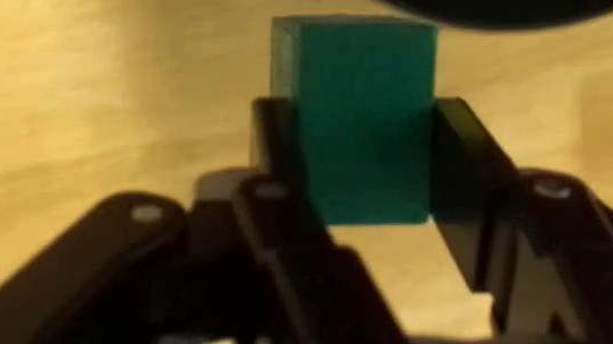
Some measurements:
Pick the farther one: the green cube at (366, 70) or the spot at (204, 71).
the spot at (204, 71)

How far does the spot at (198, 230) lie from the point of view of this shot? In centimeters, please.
approx. 12.5 cm

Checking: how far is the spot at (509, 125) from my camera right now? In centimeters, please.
approx. 35.2 cm

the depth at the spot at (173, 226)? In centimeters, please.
approx. 11.6 cm

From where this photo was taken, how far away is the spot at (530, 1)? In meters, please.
approx. 0.260 m

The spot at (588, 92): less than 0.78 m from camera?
yes

